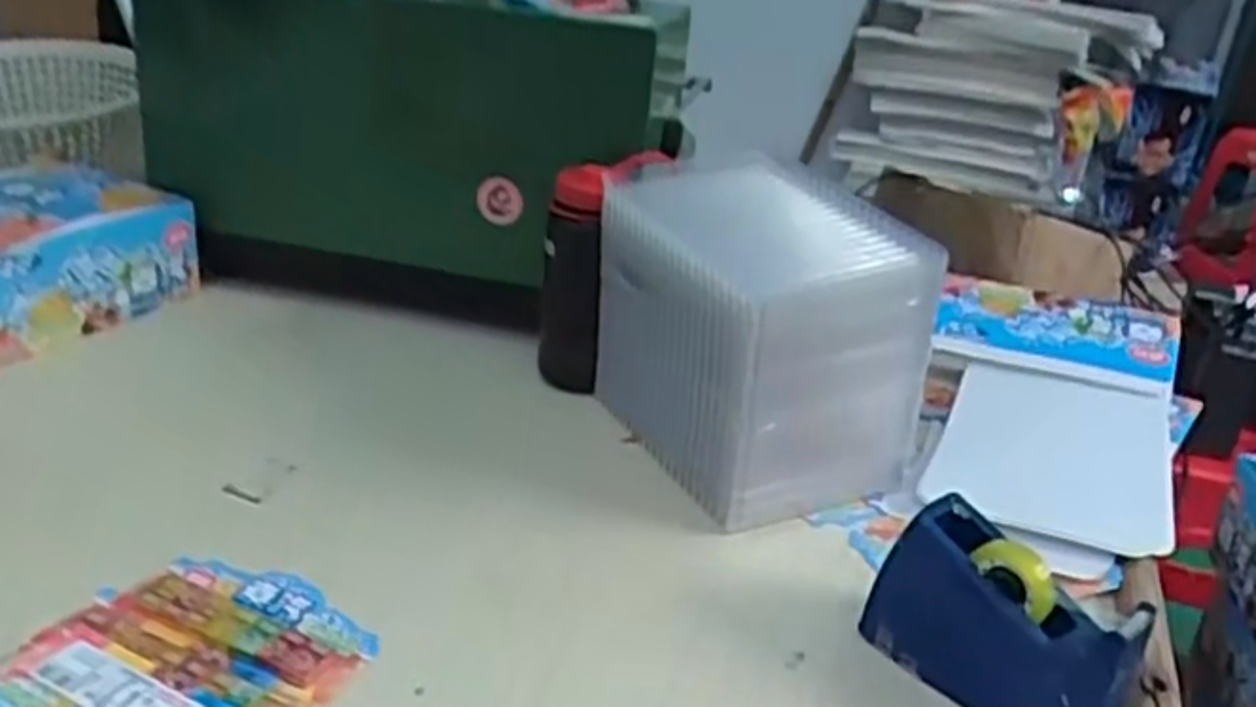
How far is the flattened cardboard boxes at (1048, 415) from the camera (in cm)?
88.9
